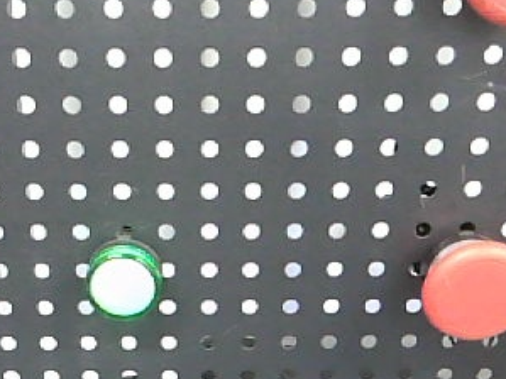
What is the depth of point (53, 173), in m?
0.297
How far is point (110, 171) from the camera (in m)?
0.297
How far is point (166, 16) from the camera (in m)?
0.273
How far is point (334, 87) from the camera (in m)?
0.284
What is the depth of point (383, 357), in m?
0.330
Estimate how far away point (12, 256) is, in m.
0.310
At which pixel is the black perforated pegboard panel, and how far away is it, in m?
(61, 302), 0.320 m
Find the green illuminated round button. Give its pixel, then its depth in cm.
(124, 278), 30.2 cm
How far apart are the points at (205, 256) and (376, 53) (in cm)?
9.3
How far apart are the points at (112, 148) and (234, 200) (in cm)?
4.8
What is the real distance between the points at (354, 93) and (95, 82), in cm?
8.8
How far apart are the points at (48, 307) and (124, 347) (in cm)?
3.4
